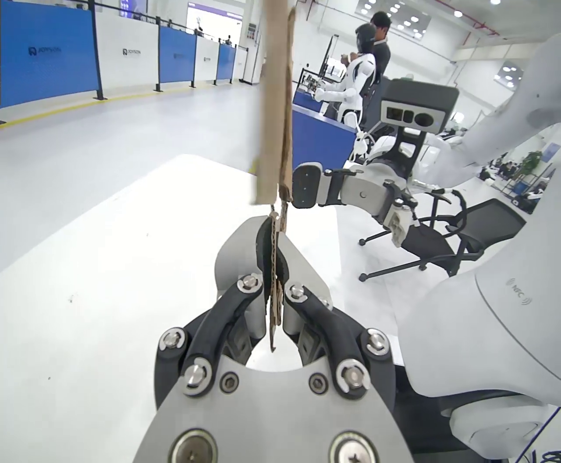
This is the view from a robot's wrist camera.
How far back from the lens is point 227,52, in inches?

About 201.2 in.

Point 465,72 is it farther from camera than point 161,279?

yes

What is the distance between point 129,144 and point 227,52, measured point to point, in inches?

approx 190.2 in

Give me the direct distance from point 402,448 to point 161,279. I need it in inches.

Approximately 15.9 in.

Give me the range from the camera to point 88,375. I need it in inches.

Depth: 9.7 in.

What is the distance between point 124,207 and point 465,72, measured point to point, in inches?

338.1 in

